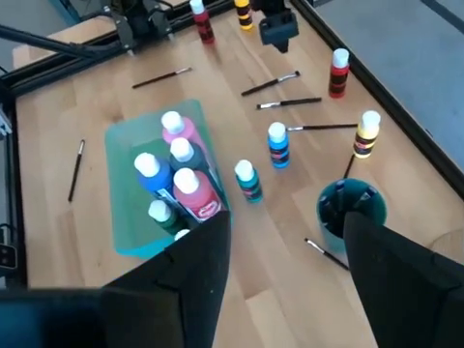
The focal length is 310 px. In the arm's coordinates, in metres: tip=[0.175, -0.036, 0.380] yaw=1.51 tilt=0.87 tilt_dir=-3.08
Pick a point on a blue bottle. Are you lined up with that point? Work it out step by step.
Blue bottle: pixel (276, 131)
Spot straight below the gripper: (306, 313)
Error right in the image ≈ -0.029 m
Error up in the image ≈ 0.254 m
Image right, in the arm's axes = (cos(yaw), sin(yaw)) = (cos(1.51), sin(1.51)) = (0.061, 0.998)
Image up, in the arm's axes = (-sin(yaw), cos(yaw)) = (-0.998, 0.061)
Move = error right × image right + error up × image up = -0.029 × (0.061, 0.998) + 0.254 × (-0.998, 0.061) = (-0.255, -0.013) m
New position = tip + move = (0.175, -0.036) + (-0.255, -0.013) = (-0.080, -0.049) m
Length of the move = √((-0.255)² + (-0.013)²) = 0.255 m
Lined up (within 0.02 m)? 0.255 ≥ 0.02, so no
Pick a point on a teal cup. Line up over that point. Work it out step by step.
Teal cup: pixel (350, 194)
Spot straight below the gripper: (306, 313)
Error right in the image ≈ 0.069 m
Error up in the image ≈ 0.139 m
Image right, in the arm's axes = (cos(yaw), sin(yaw)) = (cos(1.51), sin(1.51)) = (0.061, 0.998)
Image up, in the arm's axes = (-sin(yaw), cos(yaw)) = (-0.998, 0.061)
Move = error right × image right + error up × image up = 0.069 × (0.061, 0.998) + 0.139 × (-0.998, 0.061) = (-0.135, 0.077) m
New position = tip + move = (0.175, -0.036) + (-0.135, 0.077) = (0.040, 0.041) m
Length of the move = √((-0.135)² + 0.077²) = 0.155 m
Lined up to begin with (within 0.02 m)? 0.155 ≥ 0.02, so no
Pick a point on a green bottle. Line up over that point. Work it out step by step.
Green bottle: pixel (162, 214)
Spot straight below the gripper: (306, 313)
Error right in the image ≈ -0.196 m
Error up in the image ≈ 0.124 m
Image right, in the arm's axes = (cos(yaw), sin(yaw)) = (cos(1.51), sin(1.51)) = (0.061, 0.998)
Image up, in the arm's axes = (-sin(yaw), cos(yaw)) = (-0.998, 0.061)
Move = error right × image right + error up × image up = -0.196 × (0.061, 0.998) + 0.124 × (-0.998, 0.061) = (-0.136, -0.188) m
New position = tip + move = (0.175, -0.036) + (-0.136, -0.188) = (0.039, -0.224) m
Length of the move = √((-0.136)² + (-0.188)²) = 0.232 m
Lined up to begin with (within 0.02 m)? 0.232 ≥ 0.02, so no
